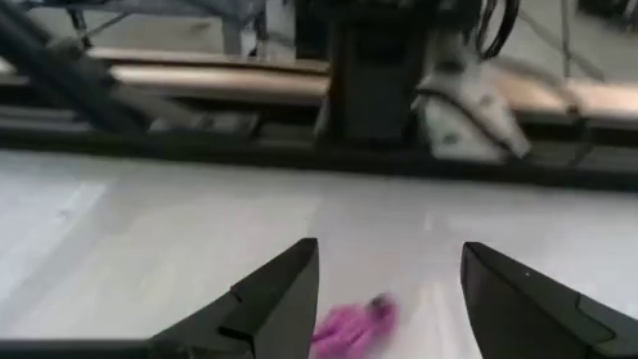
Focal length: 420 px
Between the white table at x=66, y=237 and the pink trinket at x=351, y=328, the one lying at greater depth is the white table.
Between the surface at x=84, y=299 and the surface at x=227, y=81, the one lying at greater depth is the surface at x=227, y=81.
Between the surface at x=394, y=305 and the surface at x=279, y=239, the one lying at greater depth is the surface at x=279, y=239.
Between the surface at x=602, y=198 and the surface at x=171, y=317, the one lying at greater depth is the surface at x=602, y=198.
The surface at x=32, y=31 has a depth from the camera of 22.6 centimetres.
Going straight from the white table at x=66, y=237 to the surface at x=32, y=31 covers 11.0 centimetres.
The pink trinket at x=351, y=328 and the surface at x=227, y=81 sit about 20.7 centimetres from each other.
